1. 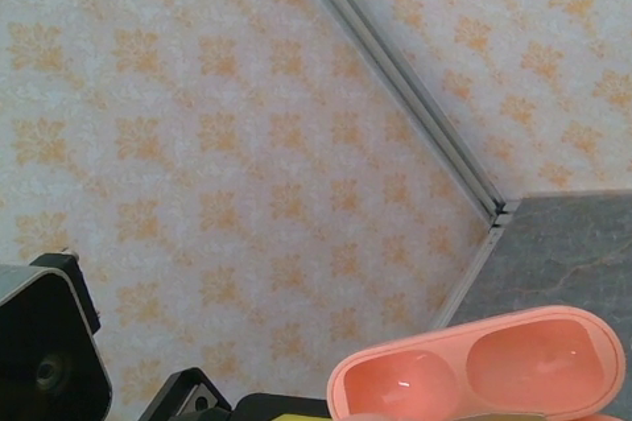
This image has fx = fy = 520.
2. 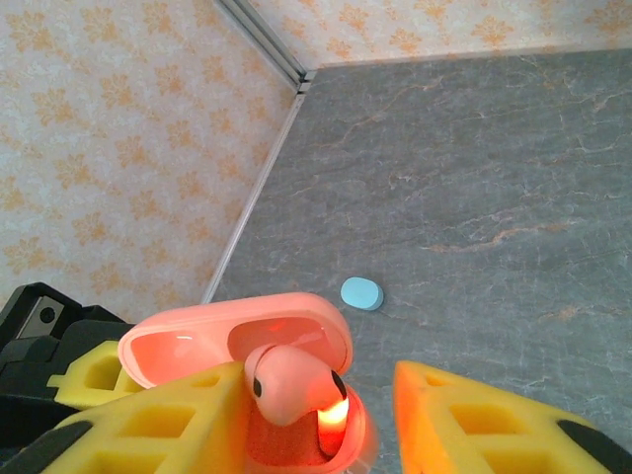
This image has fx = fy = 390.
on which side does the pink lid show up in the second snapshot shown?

left

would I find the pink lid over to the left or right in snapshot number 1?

right

